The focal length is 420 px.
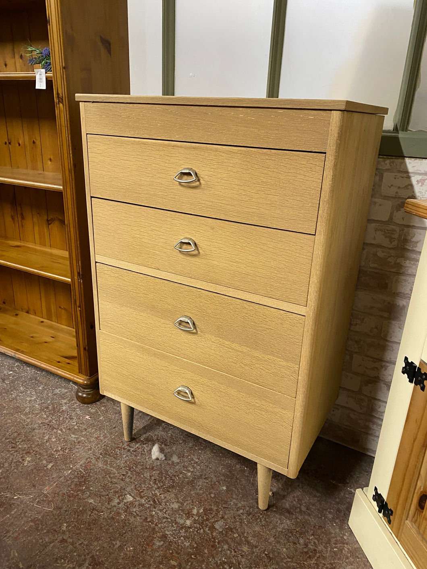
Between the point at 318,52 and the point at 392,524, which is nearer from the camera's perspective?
the point at 392,524

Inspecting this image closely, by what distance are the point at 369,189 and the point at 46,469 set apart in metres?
1.44

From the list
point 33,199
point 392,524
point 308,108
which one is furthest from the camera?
point 33,199

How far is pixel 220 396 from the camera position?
1.27m

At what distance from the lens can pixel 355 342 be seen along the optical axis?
1.53 meters

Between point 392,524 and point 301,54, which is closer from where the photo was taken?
point 392,524

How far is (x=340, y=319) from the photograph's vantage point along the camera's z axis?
1345mm

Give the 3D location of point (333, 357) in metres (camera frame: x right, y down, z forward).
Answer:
(0.39, 0.24, 1.37)

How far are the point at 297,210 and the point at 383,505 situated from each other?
0.86 m

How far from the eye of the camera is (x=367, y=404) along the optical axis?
1.56 metres

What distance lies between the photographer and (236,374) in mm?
1213

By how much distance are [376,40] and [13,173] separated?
1.59 metres

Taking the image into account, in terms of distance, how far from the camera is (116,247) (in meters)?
1.32

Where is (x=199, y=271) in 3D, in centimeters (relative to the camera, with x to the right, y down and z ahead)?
(-4, -4, 117)

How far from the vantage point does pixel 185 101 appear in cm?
105

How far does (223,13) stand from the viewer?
5.04 ft

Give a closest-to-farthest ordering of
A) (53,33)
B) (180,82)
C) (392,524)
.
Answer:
(392,524) → (53,33) → (180,82)

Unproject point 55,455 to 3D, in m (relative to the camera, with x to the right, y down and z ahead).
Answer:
(-0.58, 0.63, 1.55)

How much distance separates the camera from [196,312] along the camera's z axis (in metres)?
1.22

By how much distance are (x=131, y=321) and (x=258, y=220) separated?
59 centimetres

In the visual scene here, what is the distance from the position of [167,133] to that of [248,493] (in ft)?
3.88

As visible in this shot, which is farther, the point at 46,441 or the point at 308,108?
the point at 46,441

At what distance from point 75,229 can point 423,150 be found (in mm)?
1239
